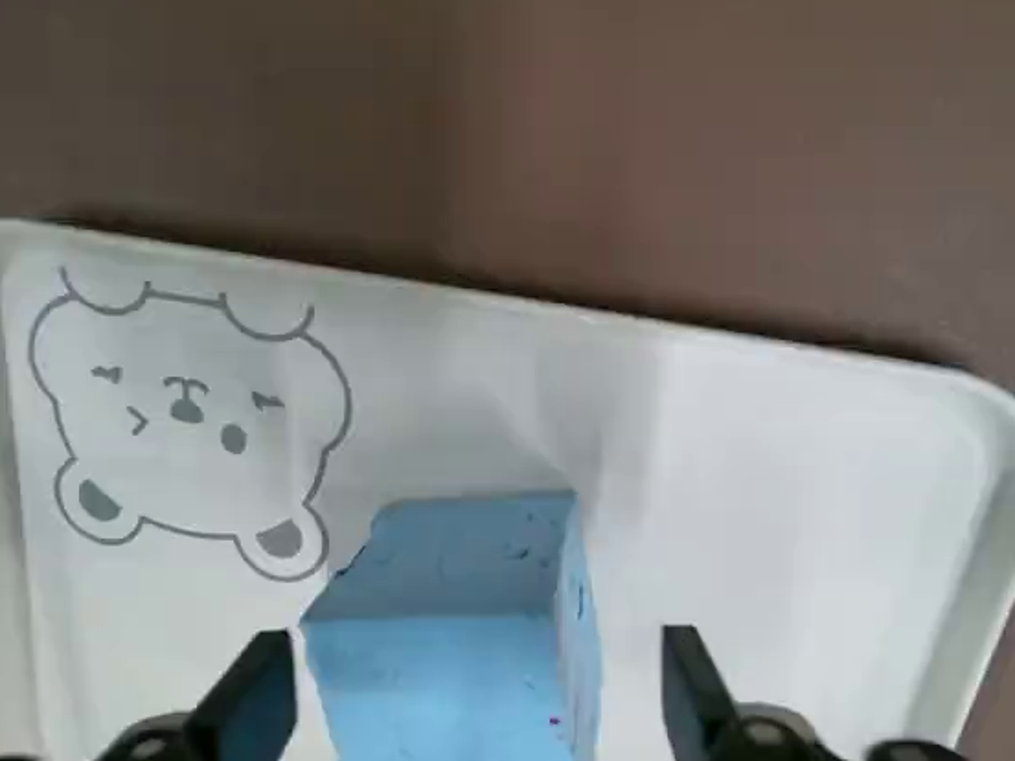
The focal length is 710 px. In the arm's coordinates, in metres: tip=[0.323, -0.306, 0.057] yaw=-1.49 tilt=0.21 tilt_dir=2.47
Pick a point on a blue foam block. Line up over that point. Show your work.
Blue foam block: pixel (456, 642)
Spot straight below the gripper: (483, 643)
Error right in the image ≈ -0.003 m
Error up in the image ≈ 0.007 m
Image right, in the arm's axes = (cos(yaw), sin(yaw)) = (cos(-1.49), sin(-1.49)) = (0.081, -0.997)
Image up, in the arm's axes = (-sin(yaw), cos(yaw)) = (0.997, 0.081)
Move = error right × image right + error up × image up = -0.003 × (0.081, -0.997) + 0.007 × (0.997, 0.081) = (0.007, 0.004) m
New position = tip + move = (0.323, -0.306) + (0.007, 0.004) = (0.330, -0.302) m
Distance to move = √(0.007² + 0.004²) = 0.008 m
Lined up to begin with (within 0.02 m)? 0.008 < 0.02, so yes
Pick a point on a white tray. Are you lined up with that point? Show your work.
White tray: pixel (798, 486)
Spot straight below the gripper: (483, 643)
Error right in the image ≈ 0.077 m
Error up in the image ≈ 0.019 m
Image right, in the arm's axes = (cos(yaw), sin(yaw)) = (cos(-1.49), sin(-1.49)) = (0.081, -0.997)
Image up, in the arm's axes = (-sin(yaw), cos(yaw)) = (0.997, 0.081)
Move = error right × image right + error up × image up = 0.077 × (0.081, -0.997) + 0.019 × (0.997, 0.081) = (0.025, -0.075) m
New position = tip + move = (0.323, -0.306) + (0.025, -0.075) = (0.348, -0.381) m
Distance to move = √(0.025² + (-0.075)²) = 0.079 m
Lined up (within 0.02 m)? 0.079 ≥ 0.02, so no
